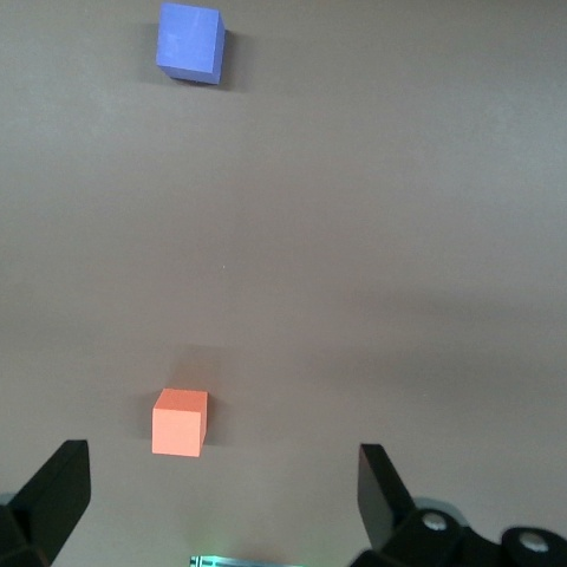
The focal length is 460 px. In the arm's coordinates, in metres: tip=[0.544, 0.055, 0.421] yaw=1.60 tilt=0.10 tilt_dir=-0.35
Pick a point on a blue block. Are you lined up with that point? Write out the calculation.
Blue block: pixel (190, 30)
Spot straight below the gripper: (258, 262)
Error right in the picture ~ -0.064 m
Error up in the picture ~ 0.251 m
Picture right, in the arm's axes = (cos(yaw), sin(yaw)) = (cos(1.60), sin(1.60)) = (-0.029, 1.000)
Picture up, in the arm's axes = (-sin(yaw), cos(yaw)) = (-1.000, -0.029)
Move = error right * picture right + error up * picture up = -0.064 * (-0.029, 1.000) + 0.251 * (-1.000, -0.029) = (-0.249, -0.071) m
Target = tip + move = (0.544, 0.055) + (-0.249, -0.071) = (0.295, -0.016) m
Length of the move = sqrt((-0.249)**2 + (-0.071)**2) = 0.259 m
Lined up (within 0.02 m)? 0.259 >= 0.02, so no
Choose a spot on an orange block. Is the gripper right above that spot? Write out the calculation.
Orange block: pixel (180, 410)
Spot straight below the gripper: (258, 262)
Error right in the picture ~ -0.100 m
Error up in the picture ~ -0.178 m
Picture right, in the arm's axes = (cos(yaw), sin(yaw)) = (cos(1.60), sin(1.60)) = (-0.029, 1.000)
Picture up, in the arm's axes = (-sin(yaw), cos(yaw)) = (-1.000, -0.029)
Move = error right * picture right + error up * picture up = -0.100 * (-0.029, 1.000) + (-0.178) * (-1.000, -0.029) = (0.181, -0.095) m
Target = tip + move = (0.544, 0.055) + (0.181, -0.095) = (0.725, -0.040) m
Length of the move = sqrt(0.181**2 + (-0.095)**2) = 0.204 m
Lined up (within 0.02 m)? 0.204 >= 0.02, so no
